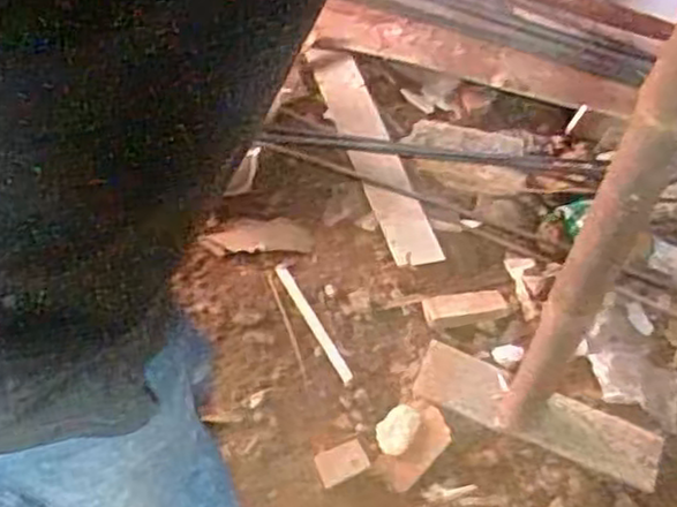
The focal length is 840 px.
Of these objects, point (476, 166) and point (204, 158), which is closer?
point (204, 158)

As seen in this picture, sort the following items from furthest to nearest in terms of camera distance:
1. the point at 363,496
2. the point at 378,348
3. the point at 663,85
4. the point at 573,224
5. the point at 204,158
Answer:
the point at 573,224
the point at 378,348
the point at 363,496
the point at 663,85
the point at 204,158

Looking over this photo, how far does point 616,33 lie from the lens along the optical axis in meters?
1.532

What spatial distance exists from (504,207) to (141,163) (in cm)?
136.7

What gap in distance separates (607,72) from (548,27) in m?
0.172

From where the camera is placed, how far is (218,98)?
255 millimetres

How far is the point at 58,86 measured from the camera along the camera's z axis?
0.890 ft

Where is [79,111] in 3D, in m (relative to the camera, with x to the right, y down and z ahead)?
(-0.085, -0.046, 0.271)

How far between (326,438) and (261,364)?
15.3cm

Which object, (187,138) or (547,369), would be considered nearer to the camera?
(187,138)

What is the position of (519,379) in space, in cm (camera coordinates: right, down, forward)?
(28.8, 20.0, 134.2)

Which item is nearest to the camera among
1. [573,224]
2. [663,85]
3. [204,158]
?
[204,158]

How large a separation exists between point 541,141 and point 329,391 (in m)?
0.694

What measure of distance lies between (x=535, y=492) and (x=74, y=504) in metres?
0.839

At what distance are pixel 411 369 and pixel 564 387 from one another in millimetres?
255

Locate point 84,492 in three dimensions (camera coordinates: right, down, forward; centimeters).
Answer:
(-17.8, 16.8, 59.3)

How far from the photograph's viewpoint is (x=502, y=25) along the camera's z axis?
168.4cm

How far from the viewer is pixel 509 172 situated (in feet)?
5.297

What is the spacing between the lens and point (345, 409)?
1326 mm

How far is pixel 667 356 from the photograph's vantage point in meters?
1.491

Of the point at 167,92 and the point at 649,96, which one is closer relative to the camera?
the point at 167,92

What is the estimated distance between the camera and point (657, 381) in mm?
1376

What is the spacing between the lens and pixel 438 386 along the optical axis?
136.2 cm
